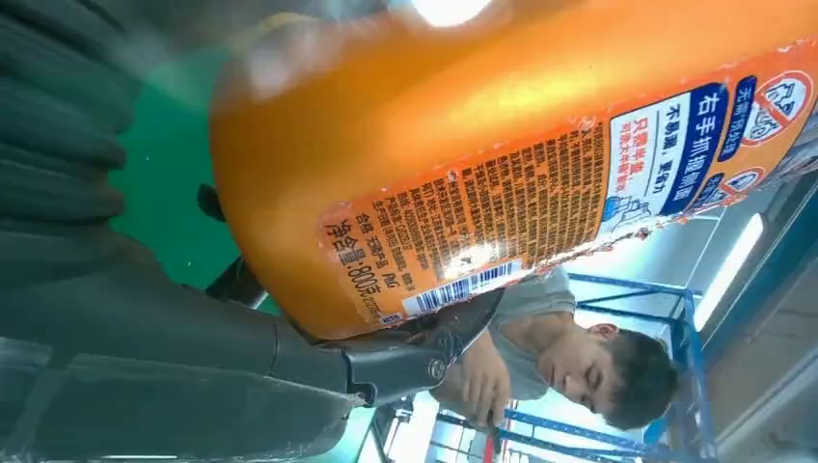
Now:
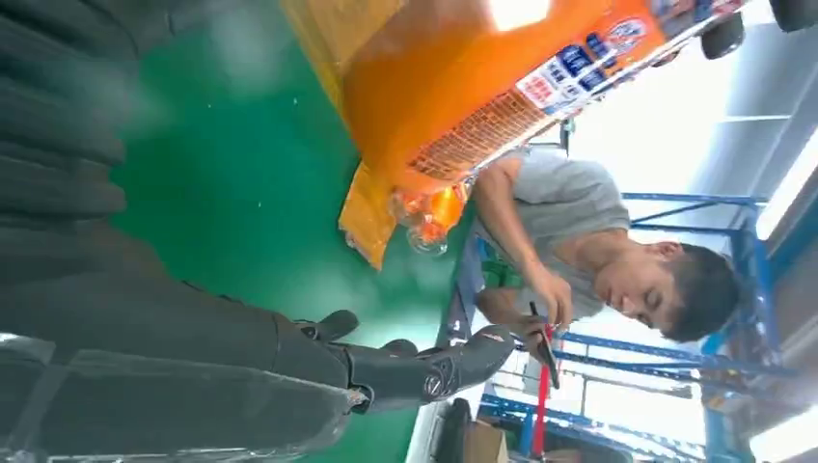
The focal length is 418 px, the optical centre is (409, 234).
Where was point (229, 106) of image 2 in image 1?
[172, 159]
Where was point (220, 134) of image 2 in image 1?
[157, 186]
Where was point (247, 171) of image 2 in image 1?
[182, 226]
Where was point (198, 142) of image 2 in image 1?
[129, 192]
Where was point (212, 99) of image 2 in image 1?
[154, 150]
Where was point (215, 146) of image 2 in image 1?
[149, 197]
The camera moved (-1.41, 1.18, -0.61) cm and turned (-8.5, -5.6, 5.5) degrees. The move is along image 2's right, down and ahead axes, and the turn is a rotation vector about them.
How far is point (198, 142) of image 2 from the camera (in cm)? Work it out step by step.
Same point in image 1: (129, 192)
Lens distortion: small
With the camera's turn undone = (129, 192) rotated by (8.5, 5.6, -5.5) degrees = (174, 157)
Parallax in x = 174 − 198 = -24 px
Pixels from centre = 174 − 409 = -235 px
Depth = (focal length × move right − pixels from centre × move ahead) ÷ parallax = (418 × (-1.41) − (-235) × (-0.61)) ÷ (-24) = (-589.38 − 143.35) ÷ (-24) = -732.73 ÷ (-24) = 30.5 cm
